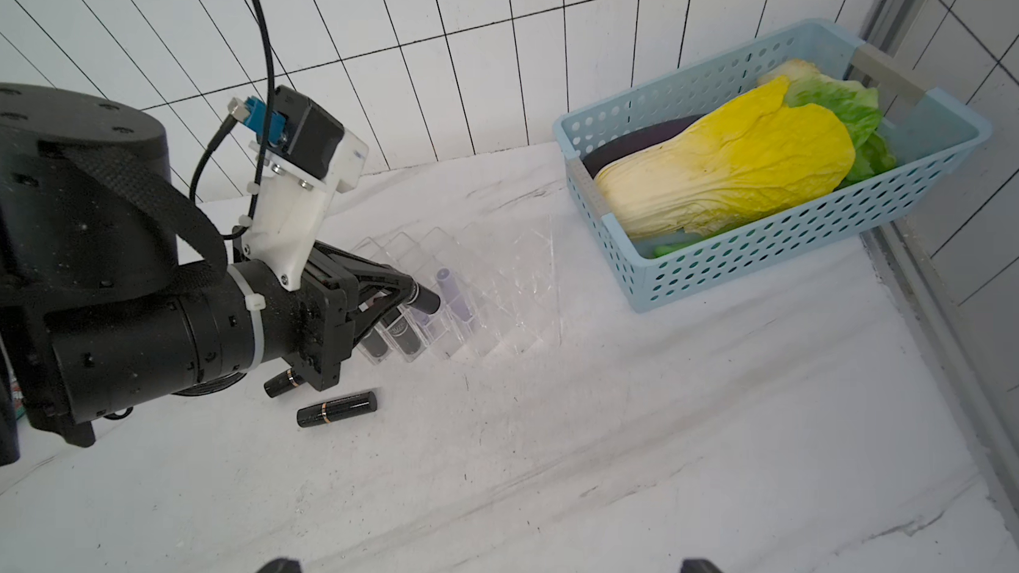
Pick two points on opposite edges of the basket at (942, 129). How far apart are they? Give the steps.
True span ≈ 21.8 cm
Edges: (737, 48), (815, 247)
Apparent span = √((815 - 737)² + (247 - 48)²) = 214 px
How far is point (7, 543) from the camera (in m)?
0.44
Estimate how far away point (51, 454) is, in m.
0.49
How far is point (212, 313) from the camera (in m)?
0.20
